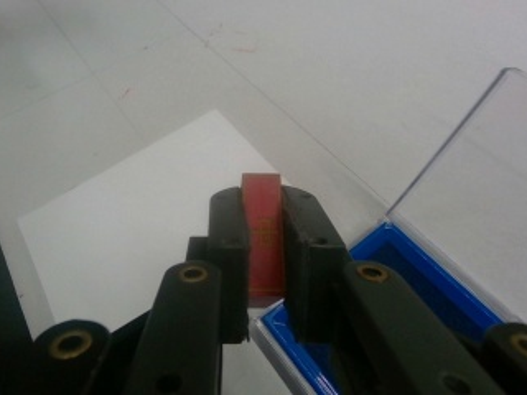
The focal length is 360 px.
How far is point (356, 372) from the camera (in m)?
0.064
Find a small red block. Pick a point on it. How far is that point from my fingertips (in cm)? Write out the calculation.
Where the fingertips would meet: at (256, 218), depth ≈ 11.2 cm
Small red block: at (262, 234), depth ≈ 9.5 cm
Ahead = object depth - fingertip depth = 9.5 - 11.2 = -1.7 cm
Right of the fingertips ≈ 0.0 cm
Down from the fingertips ≈ 0.3 cm
Total distance = sqrt(ahead^2 + right^2 + down^2) = sqrt((-1.7)^2 + 0.0^2 + 0.3^2) = 1.7 cm
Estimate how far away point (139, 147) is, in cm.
24.4
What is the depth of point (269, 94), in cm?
26.0
